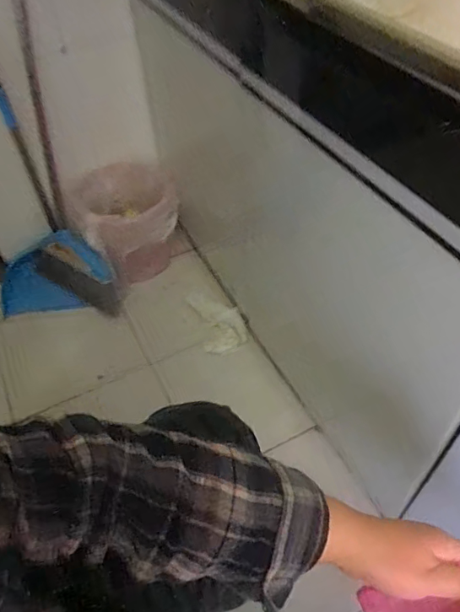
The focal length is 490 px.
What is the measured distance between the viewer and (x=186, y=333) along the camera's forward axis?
3.858 ft

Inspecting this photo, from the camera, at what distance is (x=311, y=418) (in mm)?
990

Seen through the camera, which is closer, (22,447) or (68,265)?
(22,447)

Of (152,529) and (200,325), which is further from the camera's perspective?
(200,325)

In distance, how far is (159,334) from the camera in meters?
1.209

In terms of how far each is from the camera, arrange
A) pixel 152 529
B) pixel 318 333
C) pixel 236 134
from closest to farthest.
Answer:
pixel 152 529 < pixel 236 134 < pixel 318 333

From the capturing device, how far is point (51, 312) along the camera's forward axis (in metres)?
1.254

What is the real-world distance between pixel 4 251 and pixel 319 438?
0.893 m

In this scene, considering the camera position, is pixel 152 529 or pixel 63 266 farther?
pixel 63 266

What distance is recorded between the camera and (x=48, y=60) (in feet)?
3.495

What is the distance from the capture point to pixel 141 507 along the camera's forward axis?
0.353 meters

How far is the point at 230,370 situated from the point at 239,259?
13.20 inches

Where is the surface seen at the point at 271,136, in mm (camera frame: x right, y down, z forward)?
(92, -376, 1087)

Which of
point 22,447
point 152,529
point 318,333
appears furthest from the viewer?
point 318,333

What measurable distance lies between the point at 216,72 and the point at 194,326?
0.552m

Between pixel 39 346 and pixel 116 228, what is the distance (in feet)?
1.298

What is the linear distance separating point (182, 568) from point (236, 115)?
89.6cm

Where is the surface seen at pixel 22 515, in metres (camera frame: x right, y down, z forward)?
(-0.127, 0.128, 0.300)

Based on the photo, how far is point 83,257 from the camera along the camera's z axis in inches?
47.10

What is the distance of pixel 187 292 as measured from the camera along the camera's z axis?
1.240 m

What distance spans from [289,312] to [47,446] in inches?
37.48

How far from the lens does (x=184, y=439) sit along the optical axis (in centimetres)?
40.1

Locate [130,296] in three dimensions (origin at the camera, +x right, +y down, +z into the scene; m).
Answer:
(-0.247, -0.024, 1.219)
